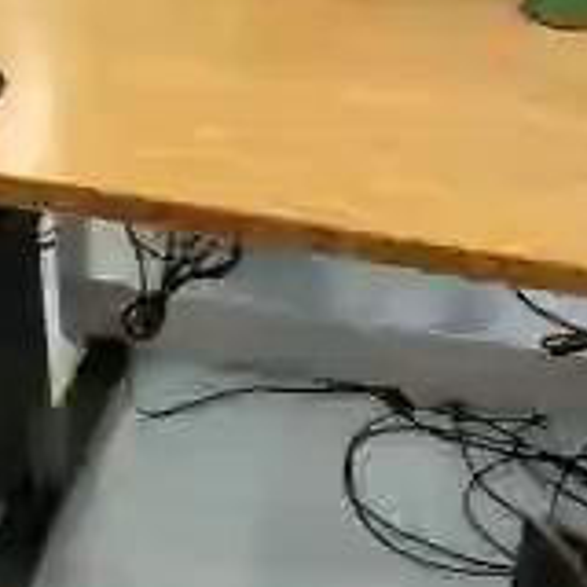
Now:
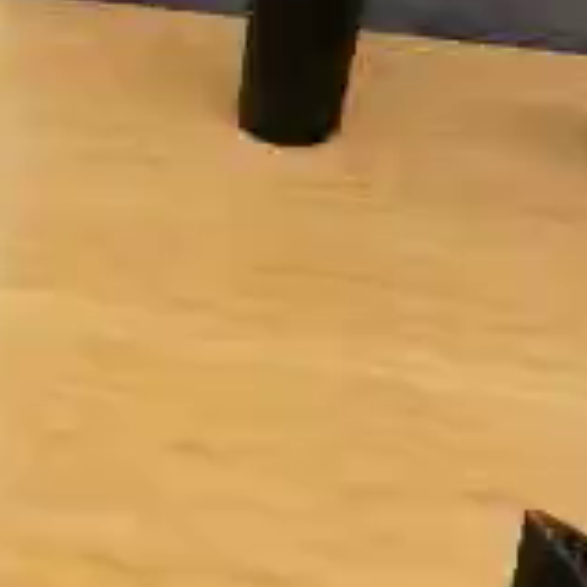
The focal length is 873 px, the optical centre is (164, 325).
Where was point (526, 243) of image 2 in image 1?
[442, 39]
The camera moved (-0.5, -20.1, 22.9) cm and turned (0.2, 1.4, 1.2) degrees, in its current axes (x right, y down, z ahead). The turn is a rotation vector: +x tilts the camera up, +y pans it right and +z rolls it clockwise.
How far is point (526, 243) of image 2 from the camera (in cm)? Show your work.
Same point in image 1: (442, 39)
Lens distortion: small
With the camera's turn undone = (442, 39) rotated by (-0.2, -1.4, -1.2) degrees = (412, 39)
Shift in y = 39 - 243 = -204 px
Pixels from centre = 39 - 325 = -286 px
Depth = (focal length * move down - pixels from centre * move ahead) / shift = (873 * (-20.1) - (-286) * 22.9) / (-204) = (-17547.3 - (-6549.4)) / (-204) = -10997.9 / (-204) = 53.9 cm
